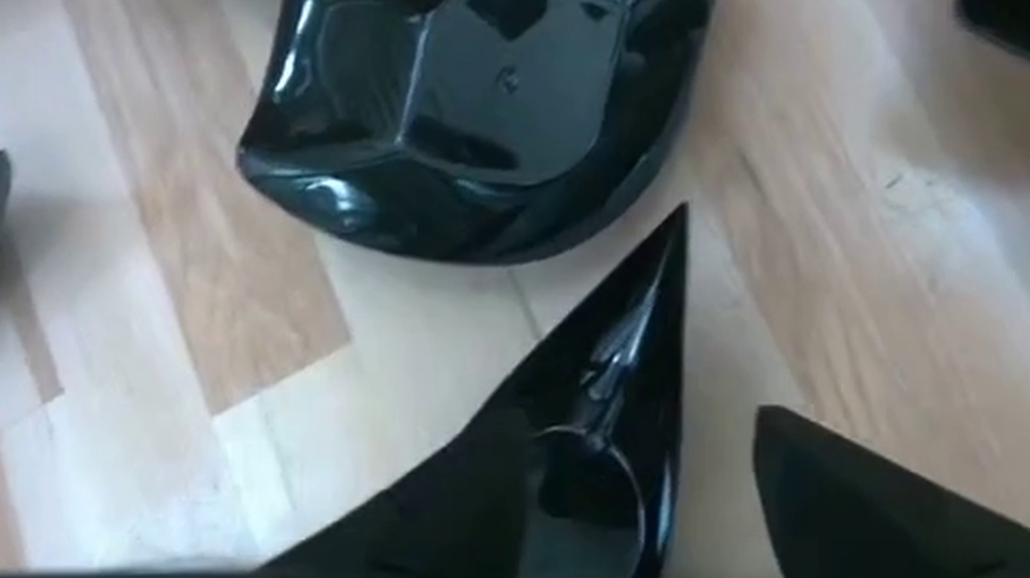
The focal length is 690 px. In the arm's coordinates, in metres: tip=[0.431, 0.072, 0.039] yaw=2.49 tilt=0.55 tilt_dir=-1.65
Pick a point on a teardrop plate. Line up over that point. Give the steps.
Teardrop plate: pixel (609, 460)
Going straight down, the gripper lands at: (659, 425)
Offset right in the image ≈ -0.009 m
Offset up in the image ≈ -0.007 m
Image right, in the arm's axes = (cos(yaw), sin(yaw)) = (cos(2.49), sin(2.49)) = (-0.795, 0.606)
Image up, in the arm's axes = (-sin(yaw), cos(yaw)) = (-0.606, -0.795)
Move = offset right × image right + offset up × image up = -0.009 × (-0.795, 0.606) + (-0.007) × (-0.606, -0.795) = (0.011, 0.000) m
Goal = tip + move = (0.431, 0.072) + (0.011, 0.000) = (0.442, 0.072) m
Distance to move = √(0.011² + 0.000²) = 0.011 m
Lined up before moving (within 0.02 m)? 0.011 < 0.02, so yes
